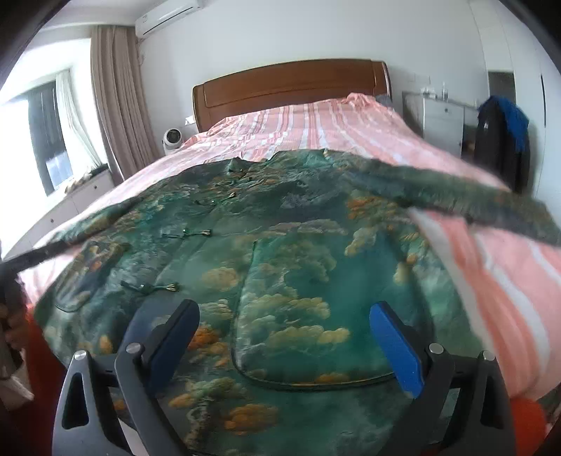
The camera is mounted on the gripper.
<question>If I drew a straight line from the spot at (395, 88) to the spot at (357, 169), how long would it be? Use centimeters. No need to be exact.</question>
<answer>194 cm or so.</answer>
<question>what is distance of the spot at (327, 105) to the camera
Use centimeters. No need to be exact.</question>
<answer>Roughly 145 cm.</answer>
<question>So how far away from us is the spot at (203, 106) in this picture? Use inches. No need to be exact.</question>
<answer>Roughly 68 in from the viewpoint.</answer>
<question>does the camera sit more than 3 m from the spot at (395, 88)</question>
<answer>No</answer>
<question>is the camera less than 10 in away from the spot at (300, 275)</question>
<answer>Yes</answer>
